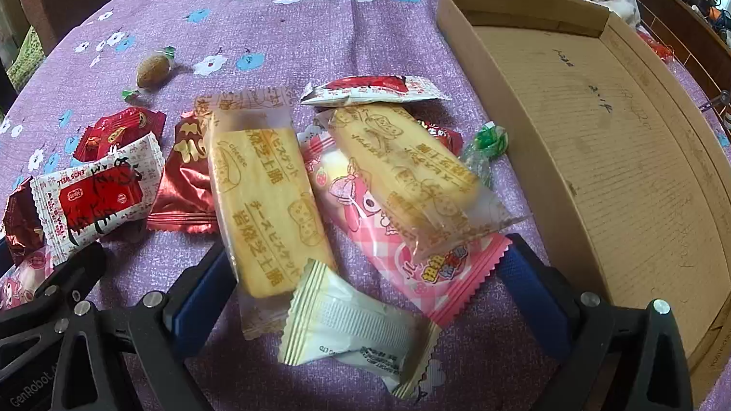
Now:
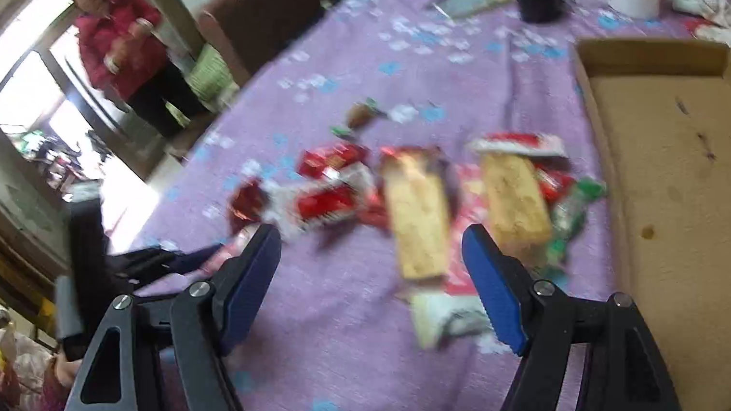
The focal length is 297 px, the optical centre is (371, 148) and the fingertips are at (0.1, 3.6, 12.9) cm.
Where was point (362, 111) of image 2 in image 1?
[157, 64]
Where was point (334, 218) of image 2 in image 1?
[113, 220]
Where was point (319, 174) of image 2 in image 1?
[99, 156]
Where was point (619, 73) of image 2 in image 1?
[486, 24]
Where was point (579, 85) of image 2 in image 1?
[443, 29]
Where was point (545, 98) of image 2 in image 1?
[399, 39]
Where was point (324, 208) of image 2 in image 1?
[96, 207]
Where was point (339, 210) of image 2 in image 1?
[120, 208]
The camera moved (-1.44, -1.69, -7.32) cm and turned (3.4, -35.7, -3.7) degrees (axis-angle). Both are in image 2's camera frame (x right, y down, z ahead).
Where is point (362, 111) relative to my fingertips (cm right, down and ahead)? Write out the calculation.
Match in image 1: (157, 64)
Lens distortion: too large to triangulate
Estimated depth ≈ 29.6 cm
Right of the camera = (x - centre x) * depth / focal length = (362 - 371) * 29.6 / 297 = -0.9 cm
Down from the camera = (y - centre y) * depth / focal length = (111 - 148) * 29.6 / 297 = -3.7 cm
From the fingertips = (right, down, depth) - fingertips = (-0.9, -3.7, 29.6) - (0.1, 3.6, 12.9) = (-1.0, -7.3, 16.7) cm
Would closing now pinch that exact spot? no
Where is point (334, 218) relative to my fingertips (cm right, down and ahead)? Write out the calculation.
Match in image 1: (113, 220)
Lens distortion: too large to triangulate
Estimated depth ≈ 21.1 cm
Right of the camera ≈ -2.8 cm
Down from the camera ≈ 5.1 cm
From the fingertips = (right, down, depth) - fingertips = (-2.8, 5.1, 21.1) - (0.1, 3.6, 12.9) = (-2.9, 1.5, 8.2) cm
Would closing now pinch that exact spot? no
